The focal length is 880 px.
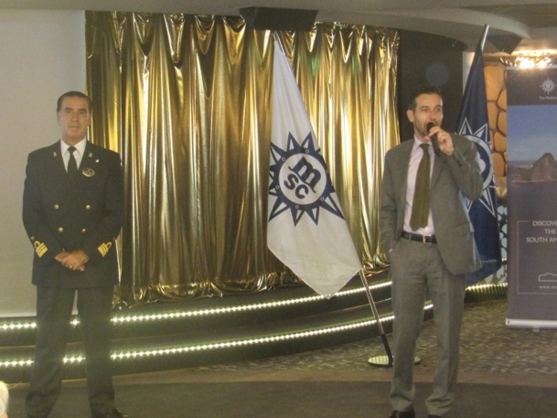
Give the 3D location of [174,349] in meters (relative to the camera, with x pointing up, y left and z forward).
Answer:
(-0.96, 0.71, 6.04)

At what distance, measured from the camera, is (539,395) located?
5.19 meters

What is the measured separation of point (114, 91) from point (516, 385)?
339 centimetres

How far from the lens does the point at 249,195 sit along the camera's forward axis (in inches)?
269

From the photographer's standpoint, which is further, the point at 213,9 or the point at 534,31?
the point at 534,31

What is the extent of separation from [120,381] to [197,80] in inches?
90.8

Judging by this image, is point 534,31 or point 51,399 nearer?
point 51,399

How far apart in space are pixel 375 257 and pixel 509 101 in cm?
179

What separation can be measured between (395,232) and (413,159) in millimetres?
394

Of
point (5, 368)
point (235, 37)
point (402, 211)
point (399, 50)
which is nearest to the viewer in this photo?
point (402, 211)

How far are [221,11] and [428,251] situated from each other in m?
2.88

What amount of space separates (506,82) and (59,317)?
159 inches

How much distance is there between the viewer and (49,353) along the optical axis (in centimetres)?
461

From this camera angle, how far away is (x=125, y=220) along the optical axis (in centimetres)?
644

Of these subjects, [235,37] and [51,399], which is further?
[235,37]

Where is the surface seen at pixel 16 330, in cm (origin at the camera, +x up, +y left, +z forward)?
(-81, 175, 590)

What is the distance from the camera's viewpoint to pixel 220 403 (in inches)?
202

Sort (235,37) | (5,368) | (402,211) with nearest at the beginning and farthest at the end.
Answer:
(402,211)
(5,368)
(235,37)

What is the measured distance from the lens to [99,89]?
6.31 m

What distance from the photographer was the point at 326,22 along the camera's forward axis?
726 centimetres

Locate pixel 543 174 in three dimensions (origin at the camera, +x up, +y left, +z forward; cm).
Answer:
(28, -210, 701)

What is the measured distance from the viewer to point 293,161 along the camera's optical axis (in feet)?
19.7

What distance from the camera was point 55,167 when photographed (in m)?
4.66
